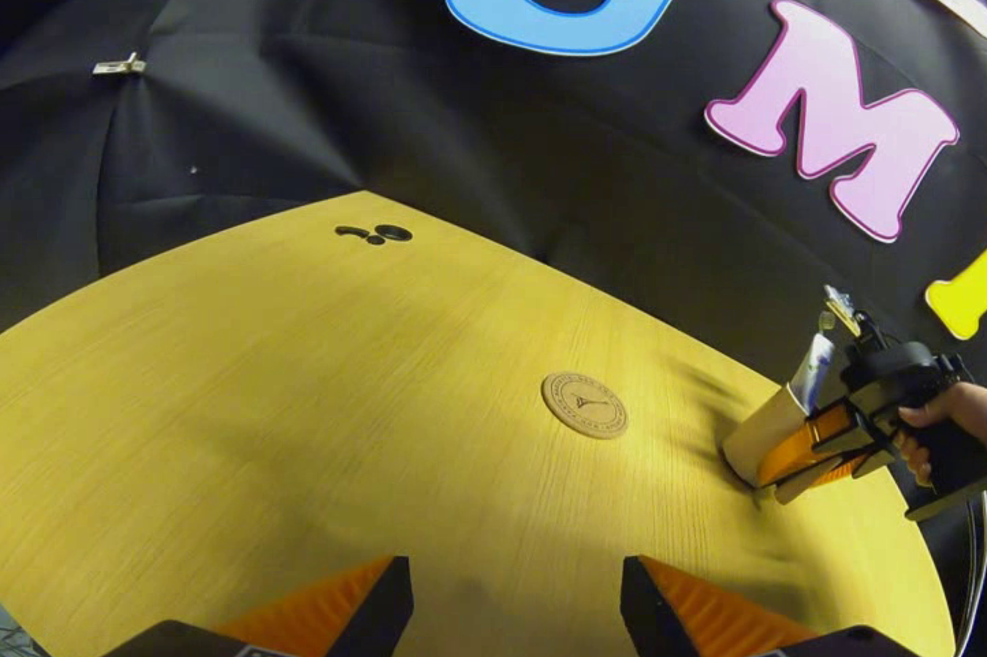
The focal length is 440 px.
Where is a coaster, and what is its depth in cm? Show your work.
Location: (584, 404)
Edge pixels: (544, 379), (624, 429)
Apparent span = √((624 − 544)² + (429 − 379)²) = 94 px
Actual span ≈ 9.2 cm
Depth = focal length × actual span ÷ apparent span = 440 × 9.2 ÷ 94 = 43.1 cm
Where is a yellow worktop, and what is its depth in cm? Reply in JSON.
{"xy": [265, 418], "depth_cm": 23.8}
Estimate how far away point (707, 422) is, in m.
0.47
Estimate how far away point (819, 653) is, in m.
0.06
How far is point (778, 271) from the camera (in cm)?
56.8
